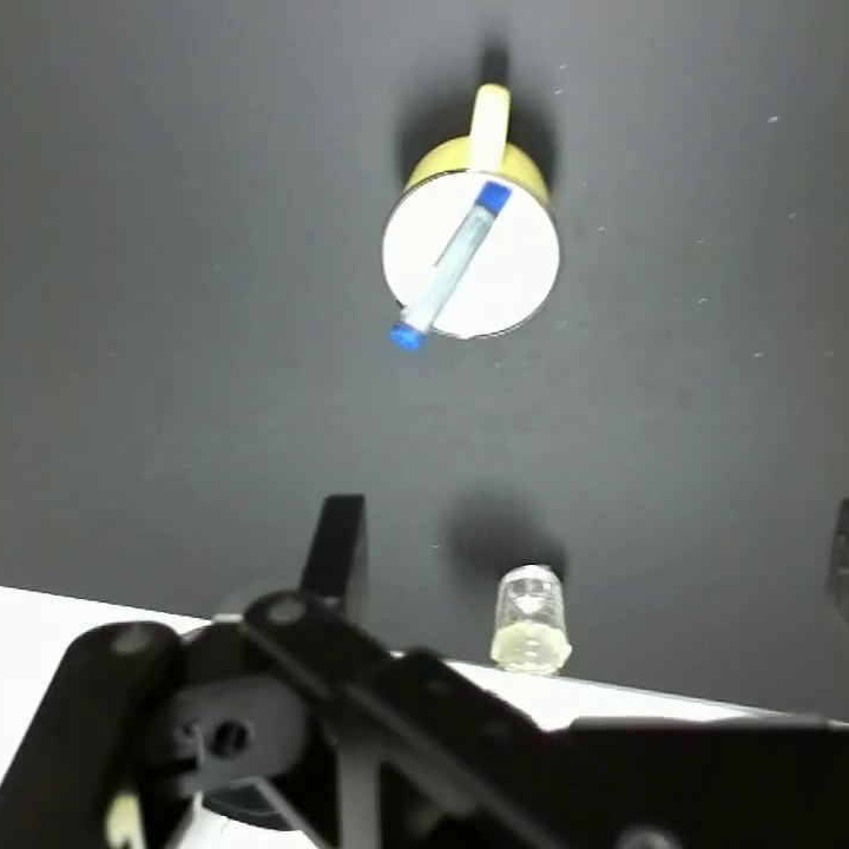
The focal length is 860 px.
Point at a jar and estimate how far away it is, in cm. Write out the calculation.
Position in the image: (530, 620)
Edges: (494, 620), (565, 620)
Span in pixels = 565 - 494 = 71 px
Real span ≈ 5.2 cm
Distance = focal length · real span / span in pixels = 860 · 5.2 / 71 = 63.0 cm
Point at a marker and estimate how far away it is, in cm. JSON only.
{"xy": [451, 267], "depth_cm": 45.2}
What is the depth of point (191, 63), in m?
0.49
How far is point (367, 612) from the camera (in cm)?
74.1
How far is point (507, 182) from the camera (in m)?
0.43
